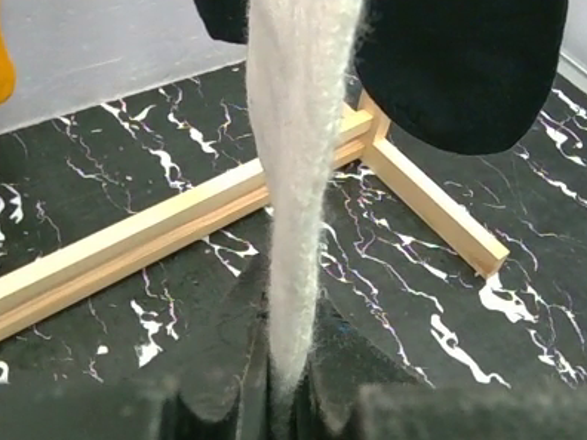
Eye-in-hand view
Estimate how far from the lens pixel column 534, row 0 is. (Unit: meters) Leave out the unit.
0.201

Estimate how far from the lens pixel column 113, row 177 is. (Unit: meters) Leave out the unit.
0.452

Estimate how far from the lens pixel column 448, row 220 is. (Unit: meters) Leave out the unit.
0.442

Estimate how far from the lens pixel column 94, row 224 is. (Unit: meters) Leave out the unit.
0.425

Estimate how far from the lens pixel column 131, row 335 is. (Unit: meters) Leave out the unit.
0.378

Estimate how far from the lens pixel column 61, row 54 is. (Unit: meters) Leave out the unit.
0.451

